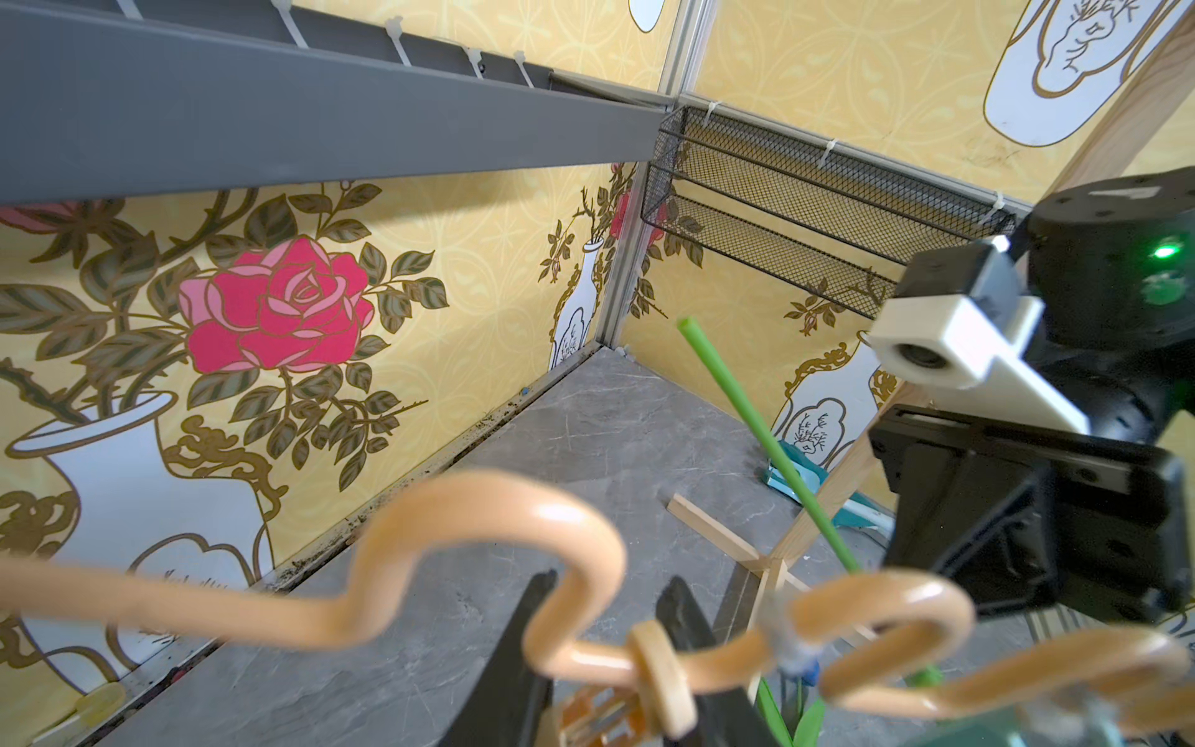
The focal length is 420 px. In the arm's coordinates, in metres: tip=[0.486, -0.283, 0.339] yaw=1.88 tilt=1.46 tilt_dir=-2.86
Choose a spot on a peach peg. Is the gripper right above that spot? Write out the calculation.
Peach peg: at (661, 679)
Going straight down, the gripper lands: below the image
Offset right in the image ≈ 0.005 m
Offset up in the image ≈ -0.023 m (measured parallel to the ground, though from here the point appears above the landing spot)
Image right, in the arm's axes = (cos(yaw), sin(yaw)) = (cos(1.88), sin(1.88)) = (-0.304, 0.953)
Image up, in the arm's axes = (-sin(yaw), cos(yaw)) = (-0.953, -0.304)
Move = offset right × image right + offset up × image up = 0.005 × (-0.304, 0.953) + (-0.023) × (-0.953, -0.304) = (0.020, 0.012) m
New position = tip + move = (0.486, -0.283) + (0.020, 0.012) = (0.506, -0.271) m
Distance to move = √(0.020² + 0.012²) = 0.023 m
Lined up (within 0.02 m)? 0.023 ≥ 0.02, so no
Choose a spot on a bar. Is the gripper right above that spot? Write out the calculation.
Bar: at (568, 562)
Going straight down, the gripper lands: below the image
Offset right in the image ≈ -0.014 m
Offset up in the image ≈ -0.018 m (measured parallel to the ground, though from here the point appears above the landing spot)
Image right, in the arm's axes = (cos(yaw), sin(yaw)) = (cos(1.88), sin(1.88)) = (-0.304, 0.953)
Image up, in the arm's axes = (-sin(yaw), cos(yaw)) = (-0.953, -0.304)
Move = offset right × image right + offset up × image up = -0.014 × (-0.304, 0.953) + (-0.018) × (-0.953, -0.304) = (0.021, -0.008) m
New position = tip + move = (0.486, -0.283) + (0.021, -0.008) = (0.507, -0.291) m
Distance to move = √(0.021² + (-0.008)²) = 0.022 m
Lined up (within 0.02 m)? 0.022 ≥ 0.02, so no
